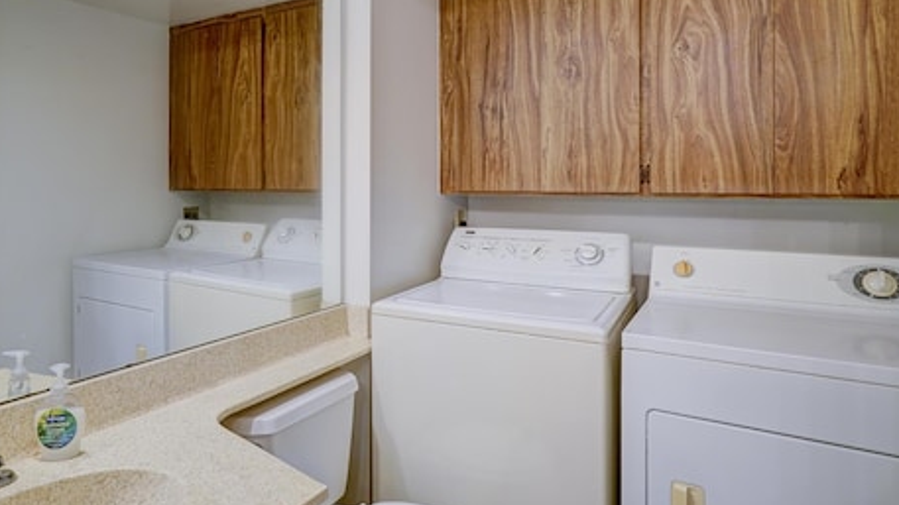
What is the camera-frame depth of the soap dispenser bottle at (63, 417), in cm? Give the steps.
Opposite edges: (59, 363), (59, 460)
True size parallel to the image plane ~ 19.3 cm
Size in pixels = 460 - 363 = 97 px
Focal length ~ 560 px
Distance from the camera = focal length * true size / size in pixels = 560 * 19.3 / 97 = 111.4 cm
